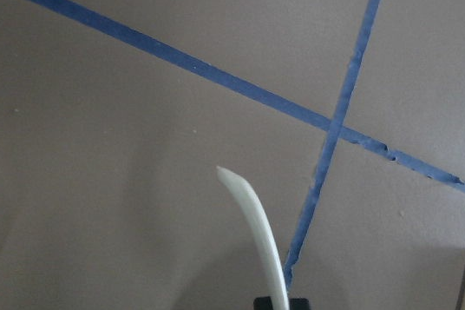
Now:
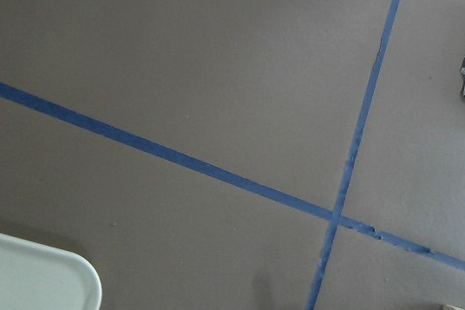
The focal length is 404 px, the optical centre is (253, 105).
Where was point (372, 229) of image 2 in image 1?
[384, 147]
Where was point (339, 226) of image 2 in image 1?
[340, 139]
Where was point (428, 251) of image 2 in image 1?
[457, 180]
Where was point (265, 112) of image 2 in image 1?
out of view
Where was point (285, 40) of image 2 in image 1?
out of view
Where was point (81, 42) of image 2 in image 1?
out of view
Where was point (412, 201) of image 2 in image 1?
[436, 115]
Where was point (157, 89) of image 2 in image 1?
out of view
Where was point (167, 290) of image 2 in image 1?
[99, 206]
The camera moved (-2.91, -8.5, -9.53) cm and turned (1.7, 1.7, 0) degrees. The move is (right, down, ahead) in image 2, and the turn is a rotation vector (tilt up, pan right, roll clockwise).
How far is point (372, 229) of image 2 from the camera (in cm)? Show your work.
Same point in image 1: (384, 147)
Lens distortion: small
With the camera's turn undone = (384, 147) rotated by (-1.7, -1.7, 0) degrees = (371, 159)
Parallax in y = 159 - 229 = -70 px
Pixels from centre = 159 - 105 = 54 px
Depth = (focal length · move down - pixels from centre · move ahead) / parallax = (404 · (-8.5) - 54 · (-9.53)) / (-70) = (-3434 - (-514.62)) / (-70) = -2919.38 / (-70) = 41.7 cm
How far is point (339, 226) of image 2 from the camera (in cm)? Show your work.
Same point in image 1: (340, 139)
Lens distortion: small
With the camera's turn undone = (340, 139) rotated by (-1.7, -1.7, 0) degrees = (328, 151)
Parallax in y = 151 - 226 = -75 px
Pixels from centre = 151 - 105 = 46 px
Depth = (focal length · move down - pixels from centre · move ahead) / parallax = (404 · (-8.5) - 46 · (-9.53)) / (-75) = (-3434 - (-438.38)) / (-75) = -2995.62 / (-75) = 39.9 cm
